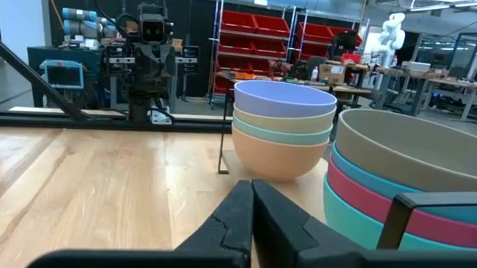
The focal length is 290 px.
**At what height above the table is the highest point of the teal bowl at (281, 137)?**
It reaches 13.9 centimetres.

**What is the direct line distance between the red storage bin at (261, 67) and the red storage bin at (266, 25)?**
Around 65.4 centimetres.

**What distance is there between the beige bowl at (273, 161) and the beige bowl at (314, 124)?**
Somewhere around 7.2 centimetres.

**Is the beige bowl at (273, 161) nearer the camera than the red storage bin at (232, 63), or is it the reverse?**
The nearer one is the beige bowl.

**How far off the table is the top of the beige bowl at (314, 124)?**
It reaches 16.3 centimetres.

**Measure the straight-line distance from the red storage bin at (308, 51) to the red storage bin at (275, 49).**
About 64.8 centimetres.

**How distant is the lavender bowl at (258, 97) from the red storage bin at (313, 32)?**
Just about 501.6 centimetres.

